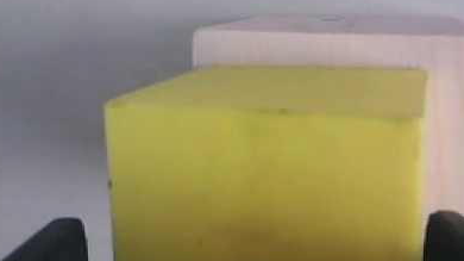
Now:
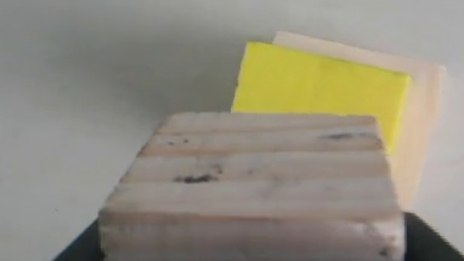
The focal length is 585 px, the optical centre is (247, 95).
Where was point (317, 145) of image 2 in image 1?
moved
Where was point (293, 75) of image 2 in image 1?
[200, 153]
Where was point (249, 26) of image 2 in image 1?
[182, 7]
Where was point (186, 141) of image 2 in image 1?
moved
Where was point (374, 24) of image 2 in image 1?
out of view
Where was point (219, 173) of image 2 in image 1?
moved
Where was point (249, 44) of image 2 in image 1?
[110, 107]
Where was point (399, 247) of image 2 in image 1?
moved
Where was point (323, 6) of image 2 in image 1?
out of view
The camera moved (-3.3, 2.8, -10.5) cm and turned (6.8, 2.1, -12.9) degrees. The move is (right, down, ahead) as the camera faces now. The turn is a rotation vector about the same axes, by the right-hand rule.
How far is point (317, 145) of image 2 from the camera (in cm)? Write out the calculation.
Match in image 1: it moved, so can't triangulate
Depth ≈ 11.2 cm
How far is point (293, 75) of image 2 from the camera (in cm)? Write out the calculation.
Match in image 1: (200, 153)
Lens distortion: small
Corrected for the turn = (200, 153) rotated by (-6.8, -2.1, 12.9) degrees = (158, 209)
Disparity in x = 158 - 293 = -135 px
Pixels from centre = 158 - 247 = -89 px
Depth = (focal length × move right - pixels from centre × move ahead) / disparity = (585 × (-3.3) - (-89) × (-10.5)) / (-135) = (-1930.5 - 934.5) / (-135) = -2865 / (-135) = 21.2 cm
